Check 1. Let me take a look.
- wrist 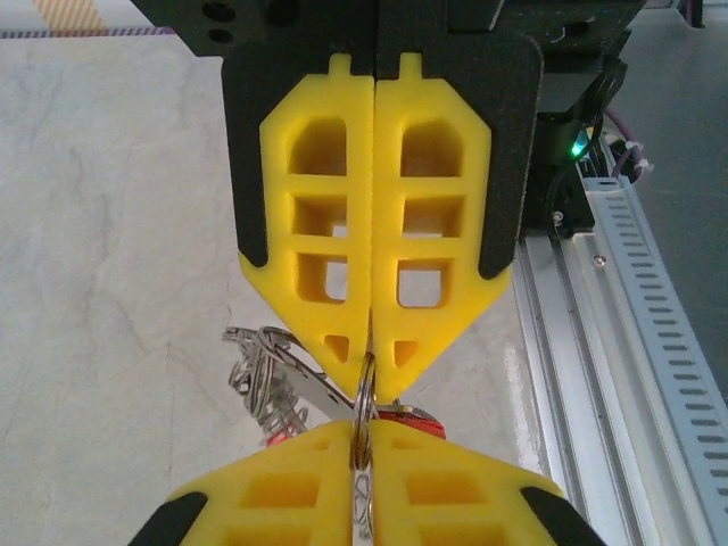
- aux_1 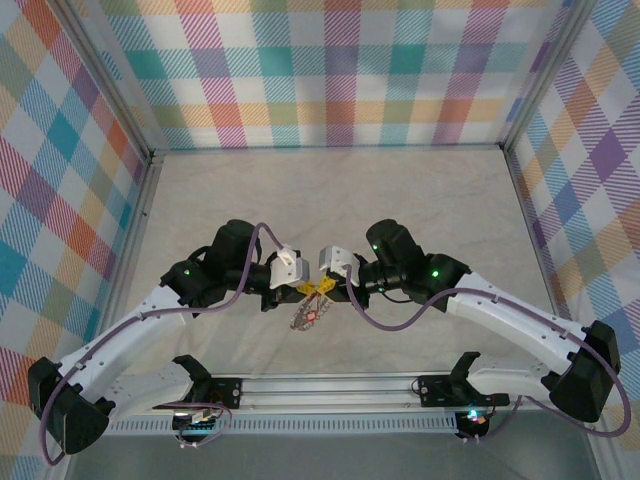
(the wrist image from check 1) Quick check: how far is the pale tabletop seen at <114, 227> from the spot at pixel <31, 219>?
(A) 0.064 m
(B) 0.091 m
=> B
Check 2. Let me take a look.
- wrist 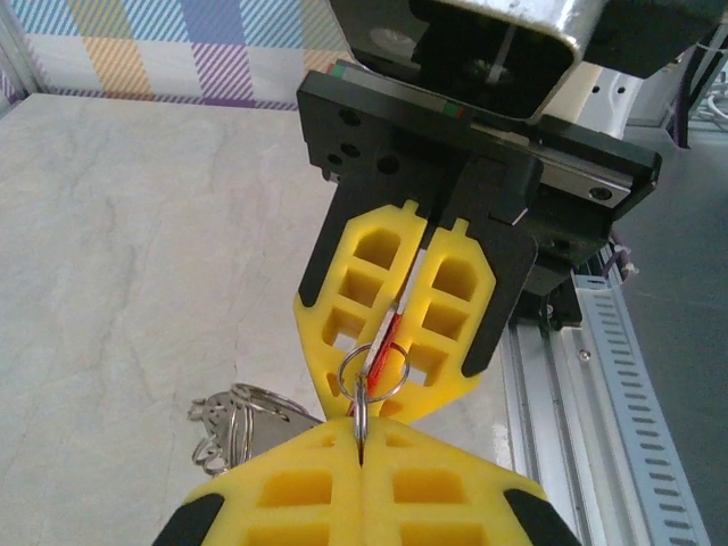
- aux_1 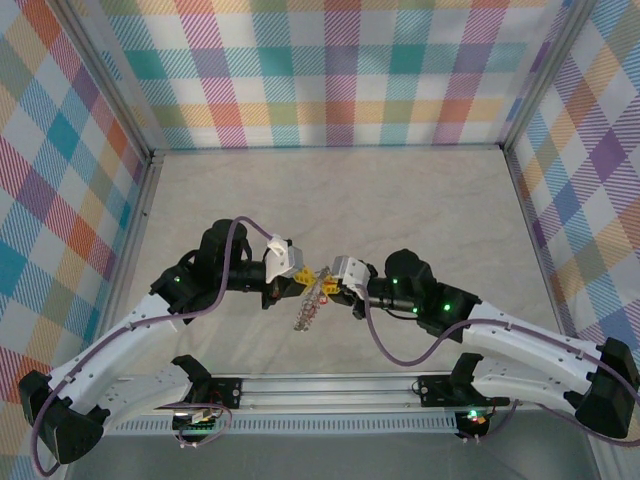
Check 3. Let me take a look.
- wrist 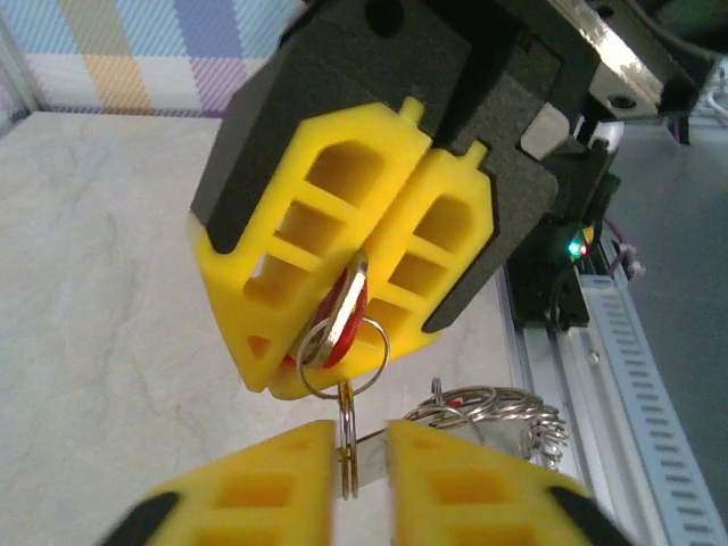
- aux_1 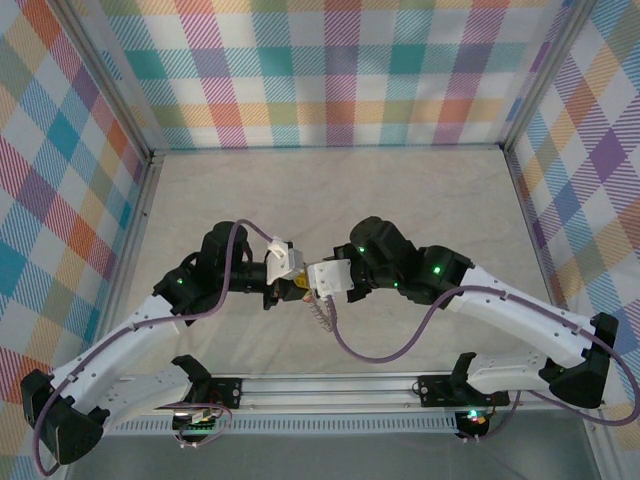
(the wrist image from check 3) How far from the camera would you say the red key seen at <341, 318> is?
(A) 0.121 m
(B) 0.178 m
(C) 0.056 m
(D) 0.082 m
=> D
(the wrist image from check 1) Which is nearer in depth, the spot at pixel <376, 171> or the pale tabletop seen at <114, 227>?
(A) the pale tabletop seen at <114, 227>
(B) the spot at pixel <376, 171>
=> B
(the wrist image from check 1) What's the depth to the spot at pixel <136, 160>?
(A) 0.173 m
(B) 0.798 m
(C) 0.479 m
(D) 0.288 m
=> C
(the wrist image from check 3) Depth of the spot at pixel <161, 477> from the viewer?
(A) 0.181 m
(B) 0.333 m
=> B
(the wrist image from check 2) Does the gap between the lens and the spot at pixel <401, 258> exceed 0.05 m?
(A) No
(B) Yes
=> B
